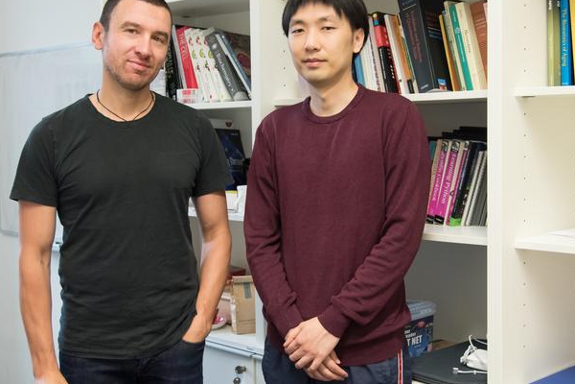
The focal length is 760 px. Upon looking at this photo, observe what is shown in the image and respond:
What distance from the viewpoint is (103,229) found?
5.88 feet

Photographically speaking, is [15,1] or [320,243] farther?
[15,1]

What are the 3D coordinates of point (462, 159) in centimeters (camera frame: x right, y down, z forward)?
(46, -8, 198)

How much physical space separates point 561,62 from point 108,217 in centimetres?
115

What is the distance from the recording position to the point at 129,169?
1.80 meters

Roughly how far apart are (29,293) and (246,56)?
3.78ft

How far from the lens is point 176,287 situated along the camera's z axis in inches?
73.6

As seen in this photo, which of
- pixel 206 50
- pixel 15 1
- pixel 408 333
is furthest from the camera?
pixel 15 1

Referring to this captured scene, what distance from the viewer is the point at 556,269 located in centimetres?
193

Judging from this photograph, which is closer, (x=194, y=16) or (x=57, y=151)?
(x=57, y=151)

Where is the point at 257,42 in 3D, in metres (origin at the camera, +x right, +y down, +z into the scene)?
(-0.09, -0.44, 2.25)

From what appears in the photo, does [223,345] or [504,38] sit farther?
[223,345]

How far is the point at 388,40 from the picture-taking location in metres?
2.07

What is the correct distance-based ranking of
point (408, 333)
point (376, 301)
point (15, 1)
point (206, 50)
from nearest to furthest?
point (376, 301) → point (408, 333) → point (206, 50) → point (15, 1)

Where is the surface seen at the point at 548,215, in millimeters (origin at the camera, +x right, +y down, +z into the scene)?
(658, 59, 1882)

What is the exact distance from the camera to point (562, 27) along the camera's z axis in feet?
5.96

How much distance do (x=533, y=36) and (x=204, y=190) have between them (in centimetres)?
90

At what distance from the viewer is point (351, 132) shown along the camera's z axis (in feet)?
5.86

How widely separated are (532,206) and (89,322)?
43.4 inches

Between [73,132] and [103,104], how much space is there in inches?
4.3

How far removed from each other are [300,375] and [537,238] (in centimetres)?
66

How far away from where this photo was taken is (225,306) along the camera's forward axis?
258 cm

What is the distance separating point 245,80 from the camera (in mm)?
2502
